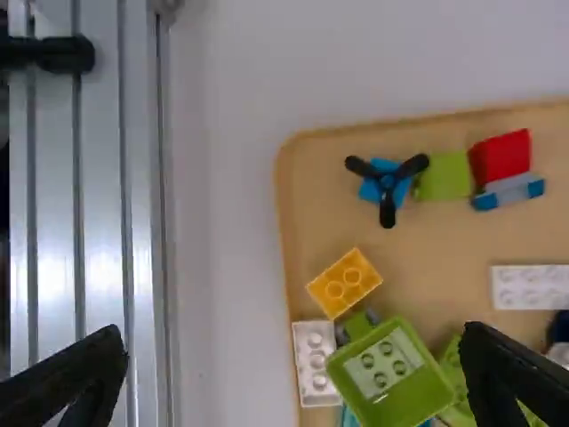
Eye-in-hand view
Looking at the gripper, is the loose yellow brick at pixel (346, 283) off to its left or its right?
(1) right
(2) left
1
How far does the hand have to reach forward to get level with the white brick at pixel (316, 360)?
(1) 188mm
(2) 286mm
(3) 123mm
3
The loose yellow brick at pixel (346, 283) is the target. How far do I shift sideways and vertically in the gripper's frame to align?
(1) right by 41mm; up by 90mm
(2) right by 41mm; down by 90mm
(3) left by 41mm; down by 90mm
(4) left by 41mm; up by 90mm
2
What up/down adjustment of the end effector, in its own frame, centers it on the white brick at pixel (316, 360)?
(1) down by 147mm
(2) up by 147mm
1
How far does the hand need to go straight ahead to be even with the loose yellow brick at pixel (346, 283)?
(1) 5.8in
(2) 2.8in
1
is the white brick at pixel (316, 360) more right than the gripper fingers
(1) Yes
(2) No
1
